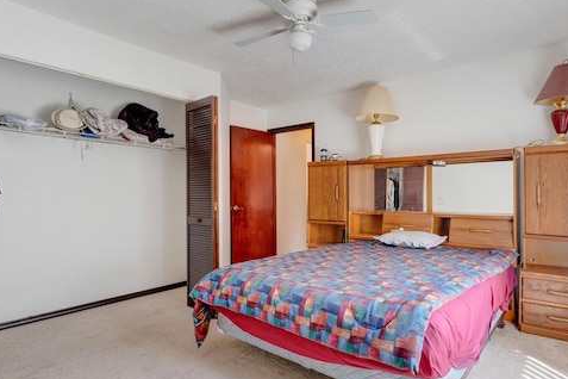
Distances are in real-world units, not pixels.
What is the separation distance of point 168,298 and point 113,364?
5.31 ft

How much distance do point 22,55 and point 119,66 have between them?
2.36 feet

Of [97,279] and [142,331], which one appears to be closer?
[142,331]

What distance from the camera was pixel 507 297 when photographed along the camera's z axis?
2.78 metres

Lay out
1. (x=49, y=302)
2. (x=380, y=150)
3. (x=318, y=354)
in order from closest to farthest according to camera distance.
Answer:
(x=318, y=354) < (x=49, y=302) < (x=380, y=150)

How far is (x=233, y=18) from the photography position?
9.03 ft

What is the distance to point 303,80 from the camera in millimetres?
4190

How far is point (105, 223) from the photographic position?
3.98 metres

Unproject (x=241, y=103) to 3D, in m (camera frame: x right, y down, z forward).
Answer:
(-0.61, -1.24, 5.21)

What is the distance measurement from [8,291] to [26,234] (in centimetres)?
52

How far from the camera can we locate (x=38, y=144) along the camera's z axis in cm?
348

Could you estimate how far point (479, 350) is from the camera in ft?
6.56

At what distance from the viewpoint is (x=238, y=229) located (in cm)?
496

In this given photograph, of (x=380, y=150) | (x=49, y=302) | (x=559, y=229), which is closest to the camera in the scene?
(x=559, y=229)

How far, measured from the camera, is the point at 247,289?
7.30 ft

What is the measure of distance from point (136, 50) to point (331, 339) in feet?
9.74

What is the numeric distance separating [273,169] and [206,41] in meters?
2.60

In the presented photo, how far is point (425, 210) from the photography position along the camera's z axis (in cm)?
372

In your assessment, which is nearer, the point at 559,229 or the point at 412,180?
the point at 559,229

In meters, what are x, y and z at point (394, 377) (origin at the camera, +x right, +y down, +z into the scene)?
(0.51, 0.87, 1.66)

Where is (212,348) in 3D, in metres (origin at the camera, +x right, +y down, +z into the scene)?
(-0.53, 1.19, 2.69)

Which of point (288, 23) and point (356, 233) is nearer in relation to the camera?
point (288, 23)

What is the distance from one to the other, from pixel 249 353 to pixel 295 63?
2709mm
